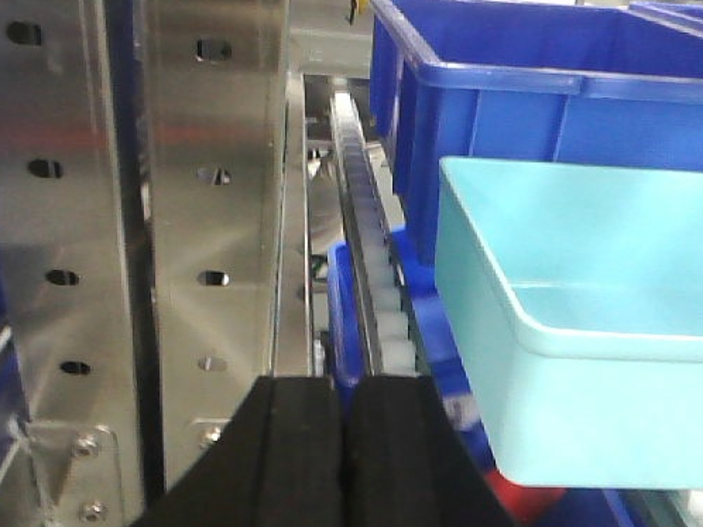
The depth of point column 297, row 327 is 16.1 in.
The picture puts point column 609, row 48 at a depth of 35.2 in.
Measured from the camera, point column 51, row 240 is 10.5 in away.
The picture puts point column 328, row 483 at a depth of 3.4 in.
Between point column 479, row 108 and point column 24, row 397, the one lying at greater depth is point column 479, row 108.
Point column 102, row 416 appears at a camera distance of 12.7 in.
